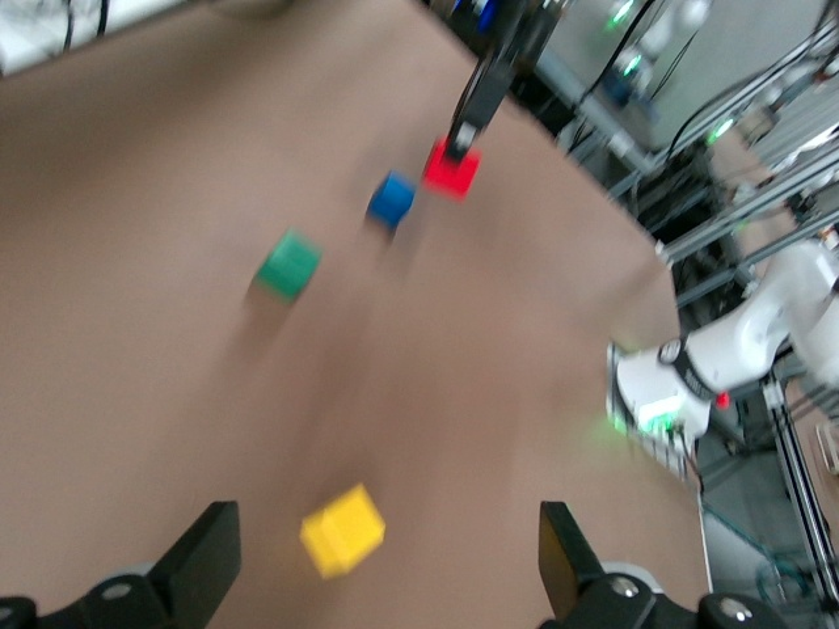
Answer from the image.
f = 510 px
<question>gripper aperture needed for the blue cube (meters)? No need to be exact. Answer in a sentence.</question>
<answer>The span of the blue cube from edge to edge is 0.05 m.</answer>
<question>Measure the straight-line distance from the blue cube seen at (391, 202) to the red block seen at (443, 176). Give it in meters. No need to be exact. Answer in a sentence.</question>
<answer>distance from the blue cube seen at (391, 202) to the red block seen at (443, 176) is roughly 0.17 m</answer>
<question>Next: the red block seen at (443, 176) or the blue cube, which is closer to the camera? Answer in a sentence.</question>
<answer>Between the blue cube and the red block seen at (443, 176), the nearer to the camera turns out to be the red block.</answer>
